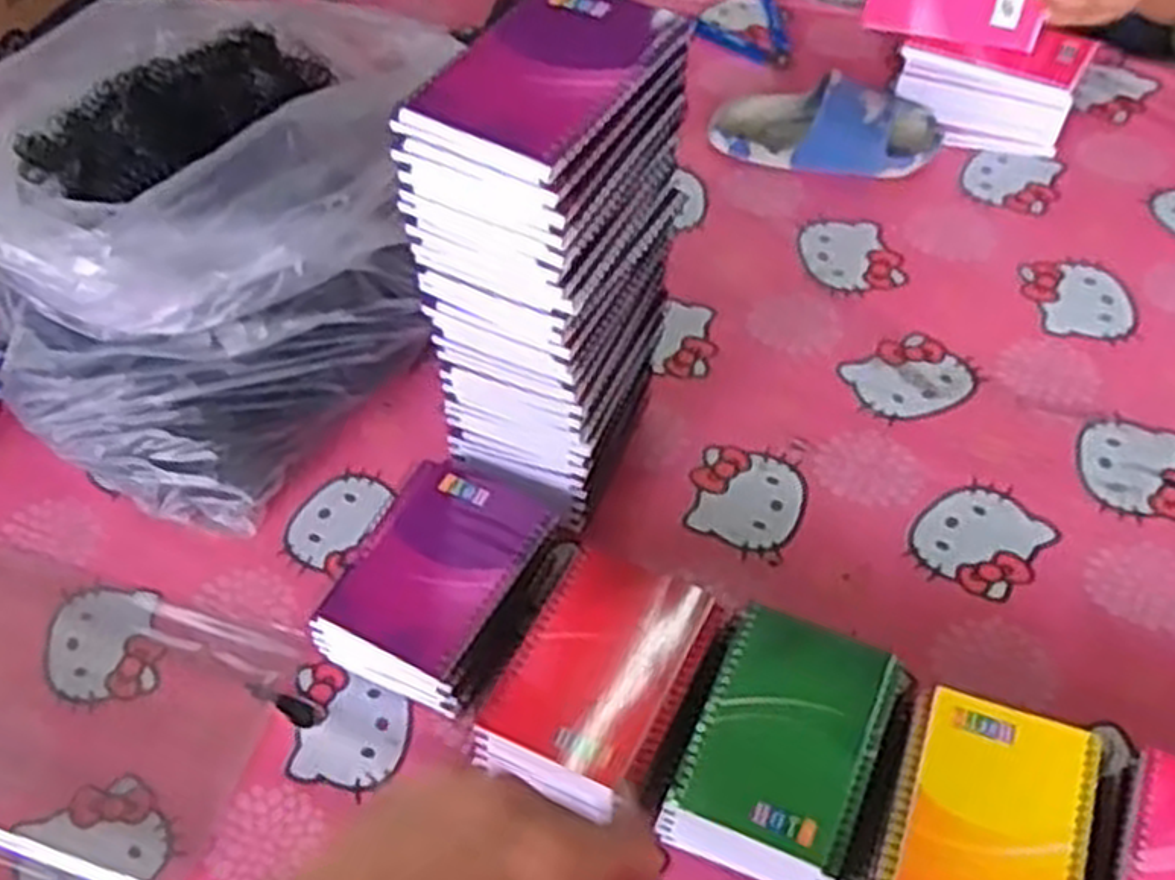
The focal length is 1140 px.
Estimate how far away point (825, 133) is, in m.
0.899
